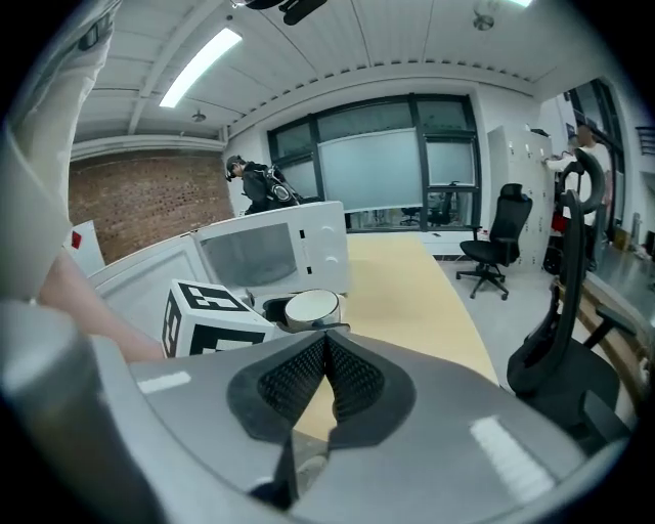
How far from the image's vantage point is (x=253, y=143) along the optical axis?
2.378 meters

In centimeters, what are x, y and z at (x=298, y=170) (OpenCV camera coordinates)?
(-56.2, -166.6, 267.1)

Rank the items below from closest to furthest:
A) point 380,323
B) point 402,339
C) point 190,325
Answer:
point 190,325 < point 402,339 < point 380,323

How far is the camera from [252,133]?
7.519ft

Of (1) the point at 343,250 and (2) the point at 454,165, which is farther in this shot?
(2) the point at 454,165

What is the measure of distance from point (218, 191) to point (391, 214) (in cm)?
345.5

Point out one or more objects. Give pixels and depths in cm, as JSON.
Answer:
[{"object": "cup", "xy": [312, 305], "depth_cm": 20.6}]

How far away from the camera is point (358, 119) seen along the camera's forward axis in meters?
2.007

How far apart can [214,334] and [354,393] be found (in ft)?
0.298

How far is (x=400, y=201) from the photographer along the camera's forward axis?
228.9cm

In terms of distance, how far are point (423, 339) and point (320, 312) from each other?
220 millimetres

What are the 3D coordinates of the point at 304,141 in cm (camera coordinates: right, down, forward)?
(-43.1, -213.9, 242.7)

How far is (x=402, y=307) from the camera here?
0.345 m

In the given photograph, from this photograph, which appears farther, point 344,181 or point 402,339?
point 344,181

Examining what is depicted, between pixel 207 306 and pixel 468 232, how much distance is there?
3.085 metres

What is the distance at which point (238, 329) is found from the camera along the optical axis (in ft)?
0.292

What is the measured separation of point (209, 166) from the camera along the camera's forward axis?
238.7cm

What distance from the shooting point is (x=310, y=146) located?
2437 millimetres
